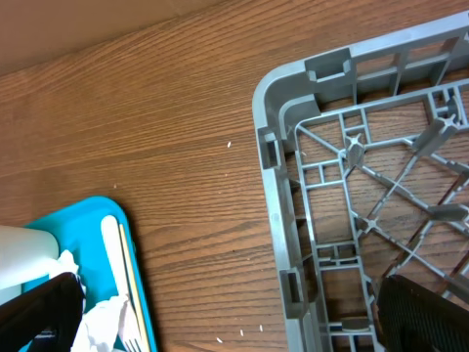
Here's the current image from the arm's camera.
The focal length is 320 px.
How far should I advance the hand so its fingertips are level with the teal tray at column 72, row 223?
The teal tray at column 72, row 223: 26.3 centimeters.

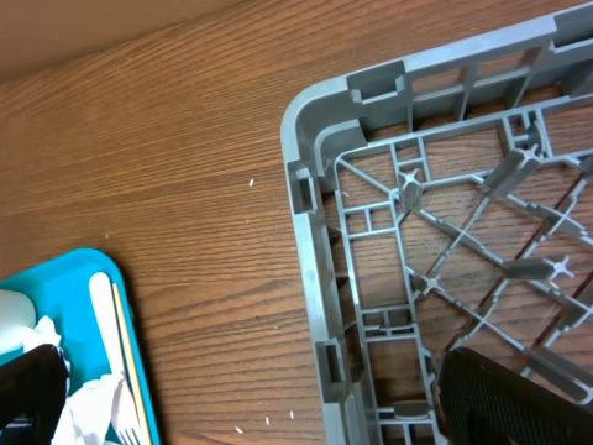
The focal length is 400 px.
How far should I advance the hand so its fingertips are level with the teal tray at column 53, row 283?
The teal tray at column 53, row 283: 26.2 centimeters.

